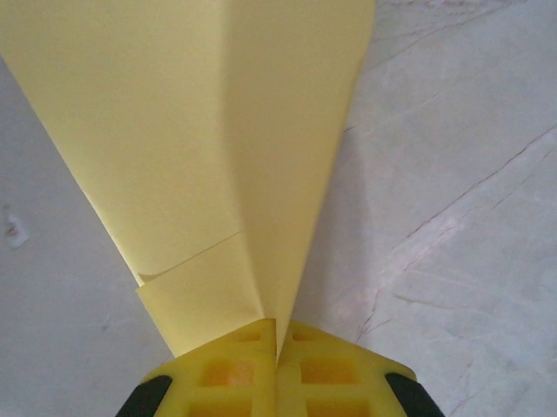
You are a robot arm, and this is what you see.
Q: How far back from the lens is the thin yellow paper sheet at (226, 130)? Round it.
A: Around 4in.
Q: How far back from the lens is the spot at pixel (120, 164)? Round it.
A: Around 4in.
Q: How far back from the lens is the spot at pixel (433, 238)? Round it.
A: Around 4in.
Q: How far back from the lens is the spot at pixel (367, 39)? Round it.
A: Around 4in.
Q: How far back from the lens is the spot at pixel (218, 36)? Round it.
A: Around 4in.
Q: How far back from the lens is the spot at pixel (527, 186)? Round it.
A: Around 4in.
